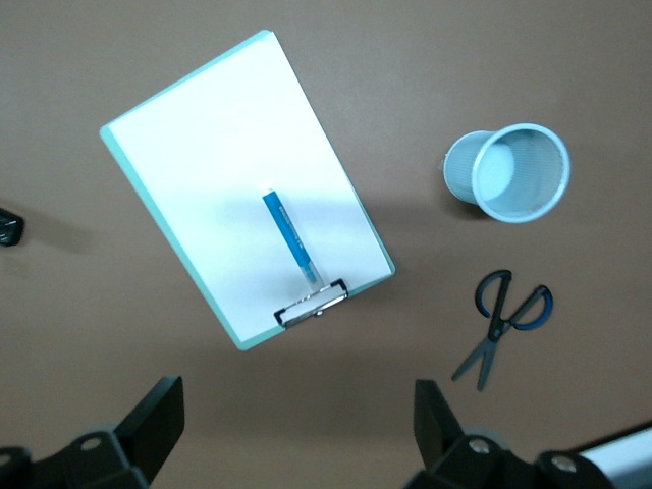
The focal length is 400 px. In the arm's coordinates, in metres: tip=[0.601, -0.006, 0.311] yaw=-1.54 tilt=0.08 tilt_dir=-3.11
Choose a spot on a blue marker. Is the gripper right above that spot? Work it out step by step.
Blue marker: pixel (281, 219)
Going straight down, the gripper lands at: (316, 245)
Error right in the picture ≈ -0.038 m
Error up in the picture ≈ 0.033 m
Picture right, in the arm's axes = (cos(yaw), sin(yaw)) = (cos(-1.54), sin(-1.54)) = (0.031, -1.000)
Picture up, in the arm's axes = (-sin(yaw), cos(yaw)) = (1.000, 0.031)
Move = error right × picture right + error up × picture up = -0.038 × (0.031, -1.000) + 0.033 × (1.000, 0.031) = (0.032, 0.039) m
Target = tip + move = (0.601, -0.006) + (0.032, 0.039) = (0.633, 0.033) m
Distance to move = √(0.032² + 0.039²) = 0.050 m
Lined up (within 0.02 m)? 0.050 ≥ 0.02, so no
